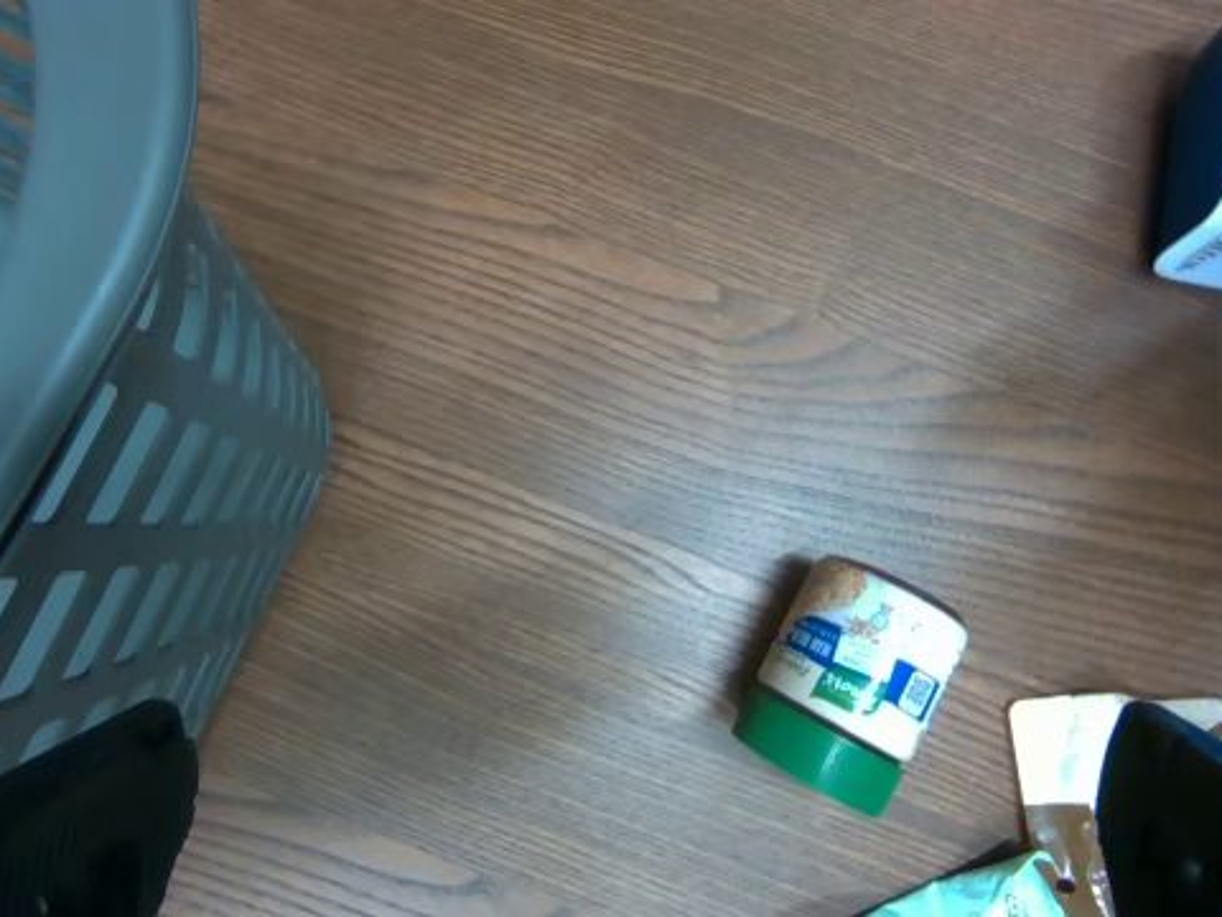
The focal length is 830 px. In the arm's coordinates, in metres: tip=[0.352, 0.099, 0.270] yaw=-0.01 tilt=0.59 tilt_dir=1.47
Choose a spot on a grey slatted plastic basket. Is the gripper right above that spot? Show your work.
Grey slatted plastic basket: pixel (59, 416)
Spot straight below the gripper: (566, 620)
Gap right in the picture ~ -0.067 m
Gap up in the picture ~ 0.038 m
Picture right, in the arm's axes = (cos(yaw), sin(yaw)) = (cos(-0.01), sin(-0.01)) = (1.000, -0.010)
Picture up, in the arm's axes = (-sin(yaw), cos(yaw)) = (0.010, 1.000)
Move = gap right * picture right + gap up * picture up = -0.067 * (1.000, -0.010) + 0.038 * (0.010, 1.000) = (-0.067, 0.039) m
New position = tip + move = (0.352, 0.099) + (-0.067, 0.039) = (0.285, 0.138) m
Distance to move = sqrt((-0.067)**2 + 0.039**2) = 0.078 m
Lined up (within 0.02 m)? 0.078 >= 0.02, so no
